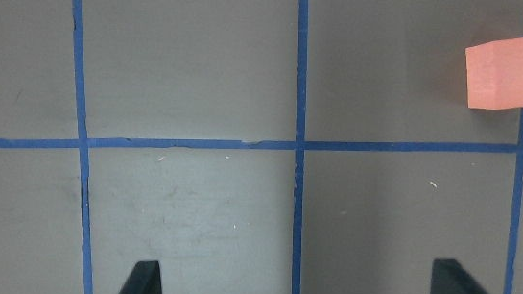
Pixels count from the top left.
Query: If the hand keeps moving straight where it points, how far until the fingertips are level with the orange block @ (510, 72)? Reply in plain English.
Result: Looking down the gripper's axis, the fingertips are behind the orange block @ (510, 72) by 28.0 cm.
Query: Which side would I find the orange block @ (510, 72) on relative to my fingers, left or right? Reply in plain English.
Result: In this image, the orange block @ (510, 72) sits on the gripper's right.
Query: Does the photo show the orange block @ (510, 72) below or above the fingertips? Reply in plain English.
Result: The orange block @ (510, 72) appears above the fingertips in the photo.
